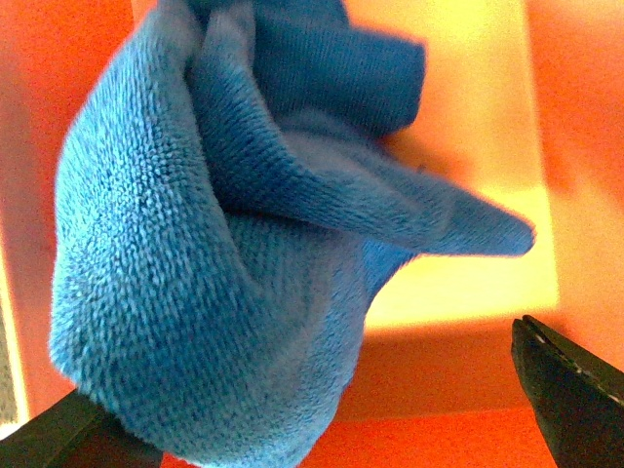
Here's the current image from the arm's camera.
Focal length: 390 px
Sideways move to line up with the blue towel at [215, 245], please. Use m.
Left 0.025 m
